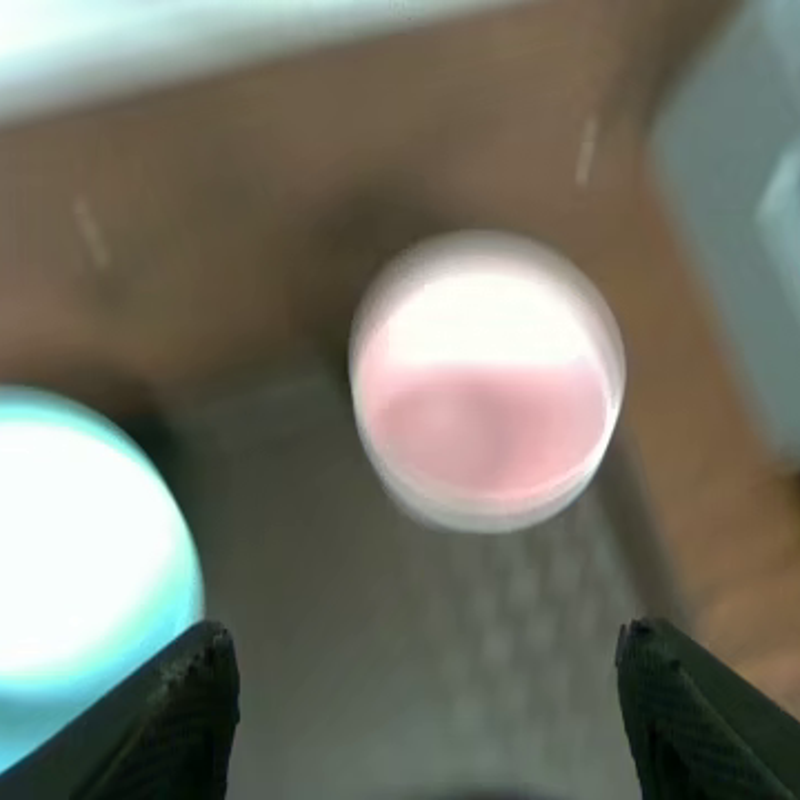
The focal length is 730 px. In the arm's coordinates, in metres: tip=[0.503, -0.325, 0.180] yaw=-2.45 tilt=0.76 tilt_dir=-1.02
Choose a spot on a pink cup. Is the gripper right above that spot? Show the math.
Pink cup: at (485, 345)
Spot straight below the gripper: (358, 630)
Error right in the image ≈ 0.033 m
Error up in the image ≈ 0.087 m
Image right, in the arm's axes = (cos(yaw), sin(yaw)) = (cos(-2.45), sin(-2.45)) = (-0.770, -0.638)
Image up, in the arm's axes = (-sin(yaw), cos(yaw)) = (0.638, -0.770)
Move = error right × image right + error up × image up = 0.033 × (-0.770, -0.638) + 0.087 × (0.638, -0.770) = (0.030, -0.088) m
Target = tip + move = (0.503, -0.325) + (0.030, -0.088) = (0.533, -0.413) m
Distance to move = √(0.030² + (-0.088)²) = 0.093 m
Lined up (within 0.02 m)? 0.093 ≥ 0.02, so no
